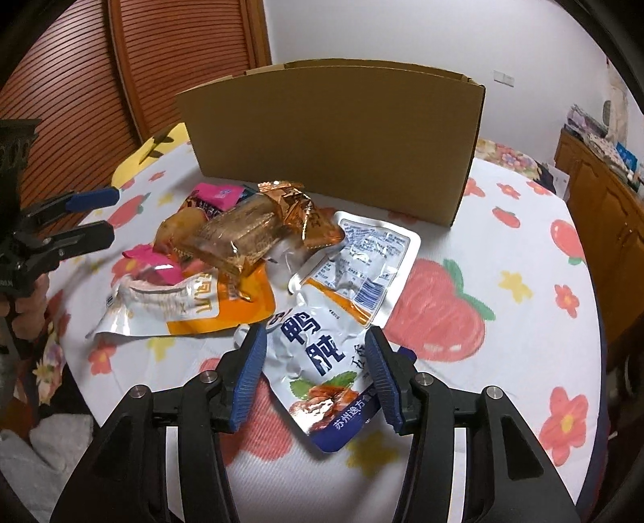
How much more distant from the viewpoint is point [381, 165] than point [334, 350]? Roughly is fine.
Point [381, 165] is farther by 0.06 m.
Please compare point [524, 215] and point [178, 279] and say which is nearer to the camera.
The nearer one is point [178, 279].
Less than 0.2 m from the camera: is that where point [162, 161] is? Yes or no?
No
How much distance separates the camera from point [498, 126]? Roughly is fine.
It's about 1.34 m away.
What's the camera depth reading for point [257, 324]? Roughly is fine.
I'd estimate 0.11 m.
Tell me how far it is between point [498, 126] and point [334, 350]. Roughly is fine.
approx 2.23 m
